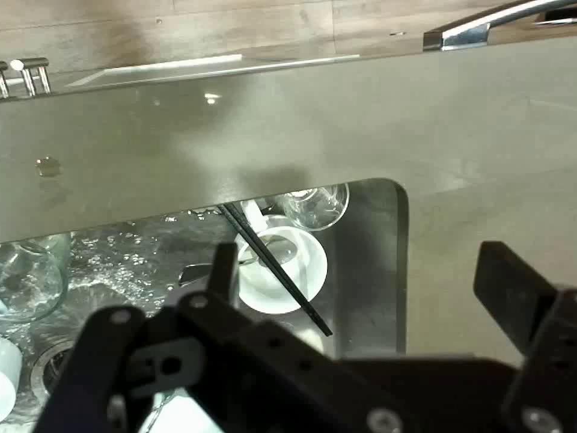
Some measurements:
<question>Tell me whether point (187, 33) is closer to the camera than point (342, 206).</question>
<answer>no</answer>
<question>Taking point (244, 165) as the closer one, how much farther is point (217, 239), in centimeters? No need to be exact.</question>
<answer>~20 centimeters</answer>
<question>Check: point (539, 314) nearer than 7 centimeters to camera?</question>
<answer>no</answer>
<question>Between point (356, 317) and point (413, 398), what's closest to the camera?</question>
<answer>point (413, 398)</answer>
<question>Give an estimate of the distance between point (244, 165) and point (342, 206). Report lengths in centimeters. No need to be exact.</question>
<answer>~19 centimeters</answer>
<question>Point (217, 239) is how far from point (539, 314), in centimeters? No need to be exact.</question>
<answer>~43 centimeters</answer>
